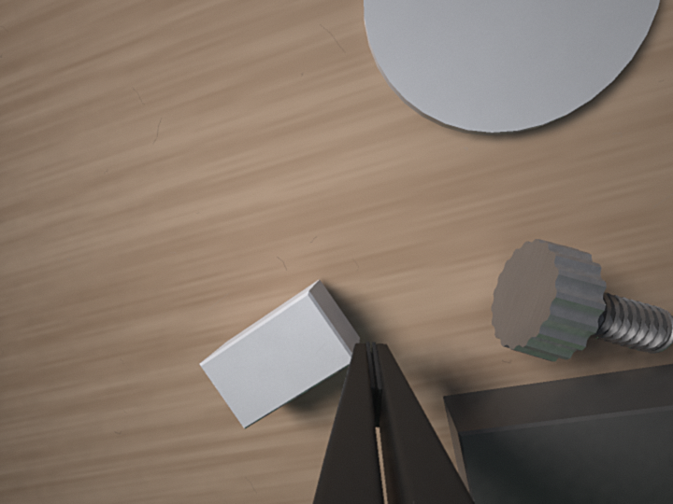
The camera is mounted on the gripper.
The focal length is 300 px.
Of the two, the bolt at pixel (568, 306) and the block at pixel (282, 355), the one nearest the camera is the bolt.
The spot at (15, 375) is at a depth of 6.1 in.
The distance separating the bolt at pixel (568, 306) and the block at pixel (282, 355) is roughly 3.6 in.
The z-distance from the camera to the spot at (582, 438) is 4.0 in.
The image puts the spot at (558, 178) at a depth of 4.6 in.
